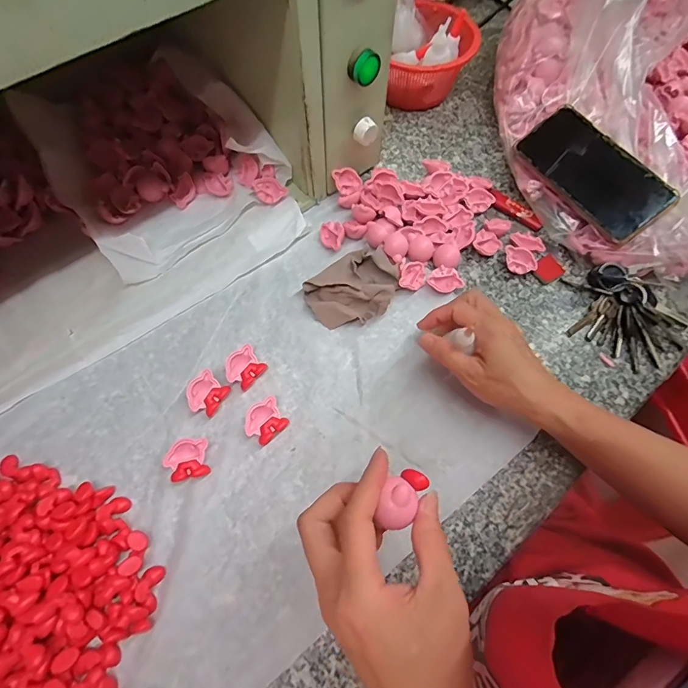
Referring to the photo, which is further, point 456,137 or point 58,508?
point 456,137

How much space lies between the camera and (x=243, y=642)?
30.4 cm

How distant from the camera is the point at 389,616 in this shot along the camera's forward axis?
7.41 inches

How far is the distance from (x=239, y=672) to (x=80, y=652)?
0.116 m

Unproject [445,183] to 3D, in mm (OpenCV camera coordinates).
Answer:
(118, -186, 474)

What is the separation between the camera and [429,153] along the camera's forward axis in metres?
0.527

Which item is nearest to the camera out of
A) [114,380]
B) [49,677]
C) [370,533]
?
[370,533]

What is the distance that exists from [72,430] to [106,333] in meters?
0.095

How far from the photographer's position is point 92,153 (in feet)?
1.517

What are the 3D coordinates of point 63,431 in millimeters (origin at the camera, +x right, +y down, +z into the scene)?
(-255, 79, 370)

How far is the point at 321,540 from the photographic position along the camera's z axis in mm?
228

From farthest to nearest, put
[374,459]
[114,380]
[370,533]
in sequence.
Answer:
1. [114,380]
2. [374,459]
3. [370,533]

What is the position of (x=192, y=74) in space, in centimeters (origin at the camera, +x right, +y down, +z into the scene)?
(-17.2, -30.6, 46.3)

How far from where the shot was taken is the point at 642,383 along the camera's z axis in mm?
397

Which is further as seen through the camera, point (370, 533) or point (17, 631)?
point (17, 631)

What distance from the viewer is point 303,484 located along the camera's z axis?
0.353 meters

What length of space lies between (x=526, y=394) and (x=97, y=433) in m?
0.375

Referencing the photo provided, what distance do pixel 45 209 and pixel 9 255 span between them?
0.203 feet

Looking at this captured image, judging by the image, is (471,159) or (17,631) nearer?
(17,631)

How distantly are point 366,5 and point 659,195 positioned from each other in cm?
33.8

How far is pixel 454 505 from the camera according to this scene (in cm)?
34.9

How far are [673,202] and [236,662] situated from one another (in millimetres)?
568

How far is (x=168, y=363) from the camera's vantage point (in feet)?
1.310
